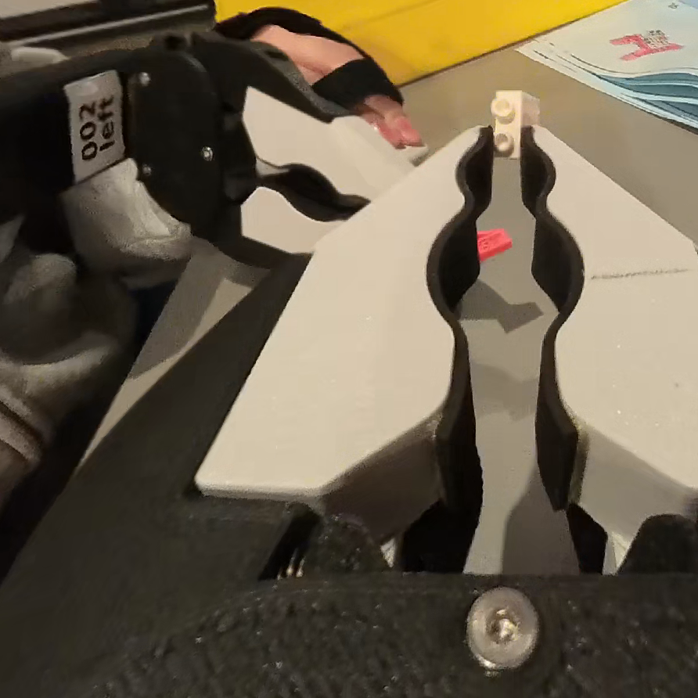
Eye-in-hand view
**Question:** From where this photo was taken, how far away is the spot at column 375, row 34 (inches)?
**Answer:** Somewhere near 14.7 inches.

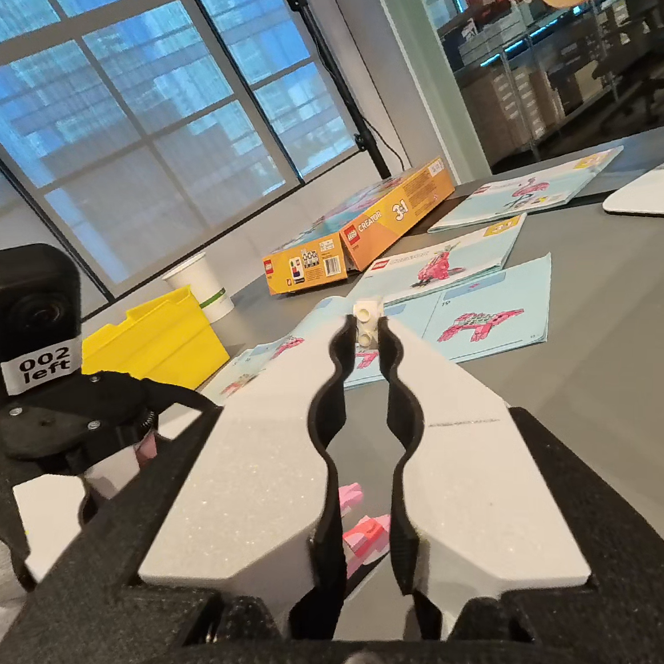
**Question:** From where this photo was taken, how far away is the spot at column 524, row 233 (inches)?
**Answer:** Somewhere near 16.8 inches.

